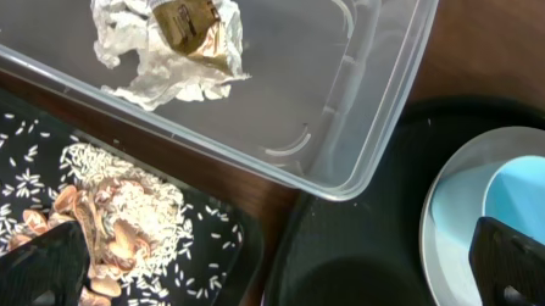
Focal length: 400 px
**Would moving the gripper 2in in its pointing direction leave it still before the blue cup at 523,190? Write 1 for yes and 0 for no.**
1

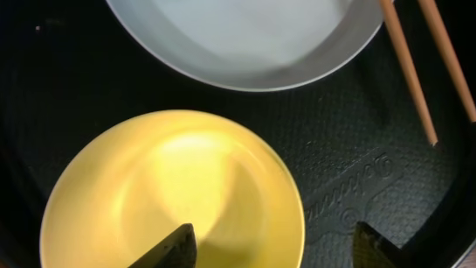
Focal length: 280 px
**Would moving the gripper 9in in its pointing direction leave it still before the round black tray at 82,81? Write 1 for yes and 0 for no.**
0

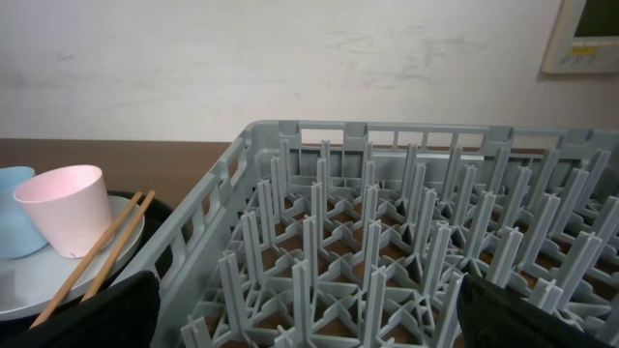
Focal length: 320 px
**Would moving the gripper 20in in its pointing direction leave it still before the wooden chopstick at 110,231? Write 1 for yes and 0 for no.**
0

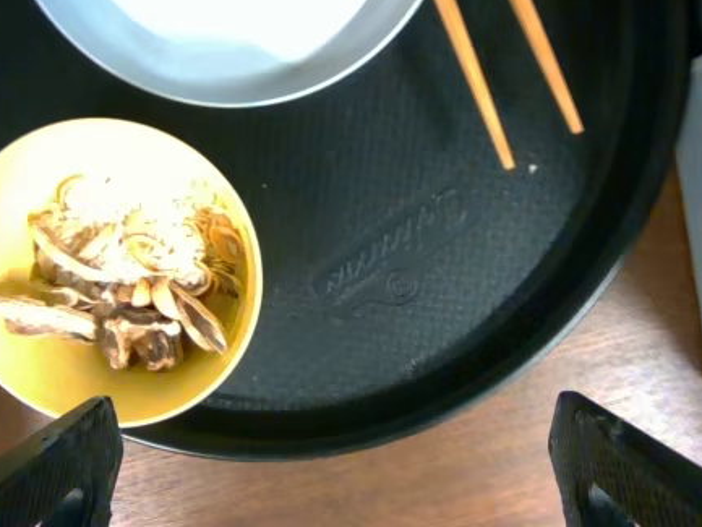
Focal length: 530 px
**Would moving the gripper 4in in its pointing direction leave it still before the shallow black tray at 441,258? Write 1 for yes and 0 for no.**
1

